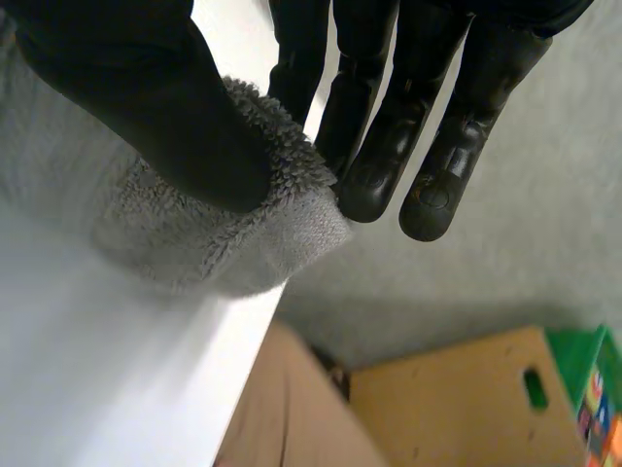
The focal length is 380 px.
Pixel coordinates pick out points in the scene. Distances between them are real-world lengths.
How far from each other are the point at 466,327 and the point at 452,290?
119 mm

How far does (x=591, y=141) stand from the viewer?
597mm

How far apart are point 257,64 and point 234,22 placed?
2.40 inches

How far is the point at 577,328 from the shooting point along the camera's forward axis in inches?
31.15

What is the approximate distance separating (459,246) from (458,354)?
0.261 meters

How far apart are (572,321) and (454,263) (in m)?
0.275

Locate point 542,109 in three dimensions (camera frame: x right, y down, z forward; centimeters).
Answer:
(36.6, -18.8, 59.0)

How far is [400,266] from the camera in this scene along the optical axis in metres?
0.832

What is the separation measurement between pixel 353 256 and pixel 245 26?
0.501 m

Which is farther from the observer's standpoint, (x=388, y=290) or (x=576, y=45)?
(x=388, y=290)

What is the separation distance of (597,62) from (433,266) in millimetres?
441

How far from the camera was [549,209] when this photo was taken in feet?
2.219

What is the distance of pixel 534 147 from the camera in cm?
62.5

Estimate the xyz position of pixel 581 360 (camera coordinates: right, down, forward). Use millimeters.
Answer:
(514, 244, 711)

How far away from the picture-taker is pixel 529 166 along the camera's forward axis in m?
0.645

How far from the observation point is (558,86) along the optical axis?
568mm

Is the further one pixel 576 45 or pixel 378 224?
pixel 378 224

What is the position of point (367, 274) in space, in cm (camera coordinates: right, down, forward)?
(13.6, 10.1, 87.0)

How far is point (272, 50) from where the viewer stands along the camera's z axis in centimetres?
58.8

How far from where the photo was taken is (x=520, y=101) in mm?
594

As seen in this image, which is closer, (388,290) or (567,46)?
(567,46)
